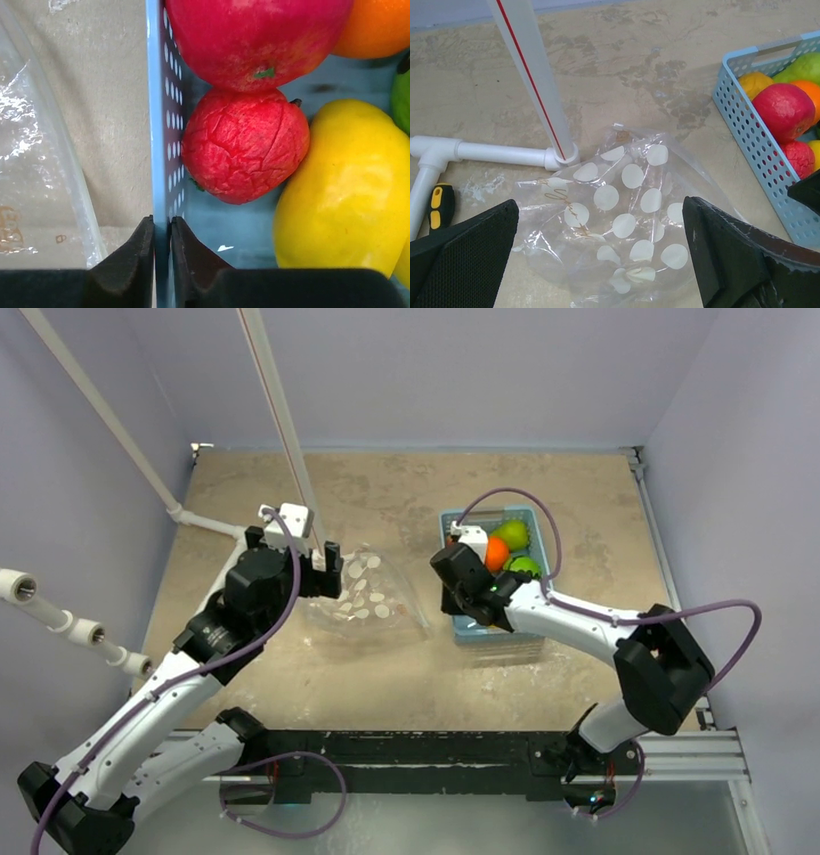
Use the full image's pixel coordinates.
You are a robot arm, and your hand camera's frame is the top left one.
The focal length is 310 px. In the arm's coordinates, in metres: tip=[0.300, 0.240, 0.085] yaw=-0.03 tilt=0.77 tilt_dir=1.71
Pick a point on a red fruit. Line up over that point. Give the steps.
Red fruit: at (248, 141)
Spot straight below the gripper: (180, 205)
Offset right in the picture ≈ 0.040 m
Offset up in the picture ≈ 0.041 m
Picture right, in the arm's axes = (cos(yaw), sin(yaw)) = (cos(-0.03), sin(-0.03)) = (1.000, -0.030)
Picture up, in the arm's axes = (-sin(yaw), cos(yaw)) = (0.030, 1.000)
Move = offset right × picture right + offset up × picture up = 0.040 × (1.000, -0.030) + 0.041 × (0.030, 1.000) = (0.041, 0.040) m
Goal = tip + move = (0.300, 0.240) + (0.041, 0.040) = (0.341, 0.280) m
Distance to move = √(0.041² + 0.040²) = 0.057 m
Lined up to begin with (within 0.02 m)? 0.057 ≥ 0.02, so no
